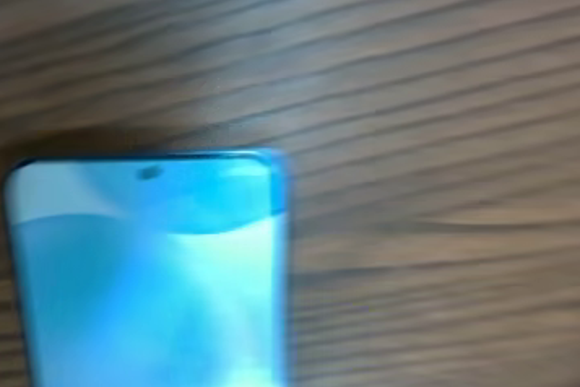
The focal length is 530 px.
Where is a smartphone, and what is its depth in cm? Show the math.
Position in the image: (147, 233)
Edge pixels: (29, 358), (285, 354)
Span in pixels = √((285 − 29)² + (358 − 354)²) = 256 px
Real span ≈ 7.6 cm
Depth = focal length × real span ÷ span in pixels = 530 × 7.6 ÷ 256 = 15.7 cm
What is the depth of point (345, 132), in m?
0.160
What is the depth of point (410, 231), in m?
0.173
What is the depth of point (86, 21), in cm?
13.8
